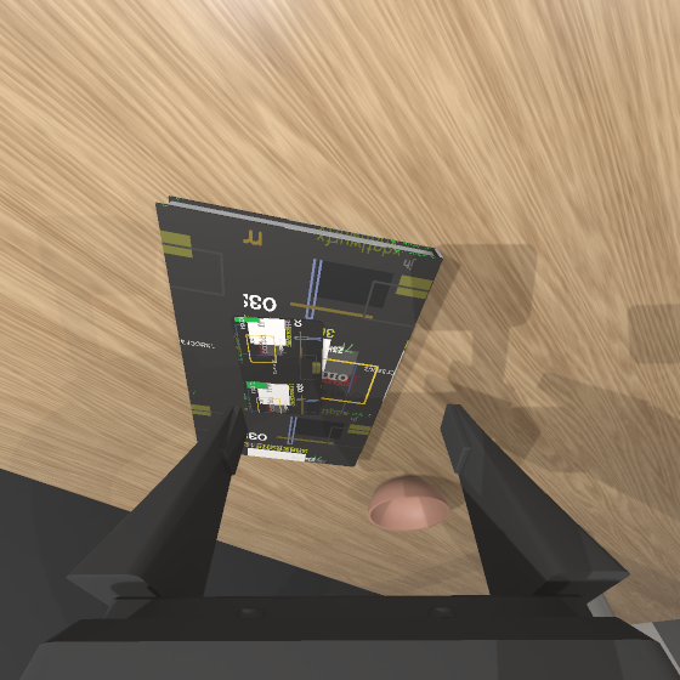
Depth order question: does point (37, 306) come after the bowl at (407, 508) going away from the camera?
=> No.
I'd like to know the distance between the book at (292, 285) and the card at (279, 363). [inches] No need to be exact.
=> 2
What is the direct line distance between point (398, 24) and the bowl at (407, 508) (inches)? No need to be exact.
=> 15
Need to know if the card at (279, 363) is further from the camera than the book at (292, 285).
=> Yes.
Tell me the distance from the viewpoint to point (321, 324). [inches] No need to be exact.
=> 7
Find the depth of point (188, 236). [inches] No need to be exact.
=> 6
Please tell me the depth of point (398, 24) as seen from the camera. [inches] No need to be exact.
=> 4
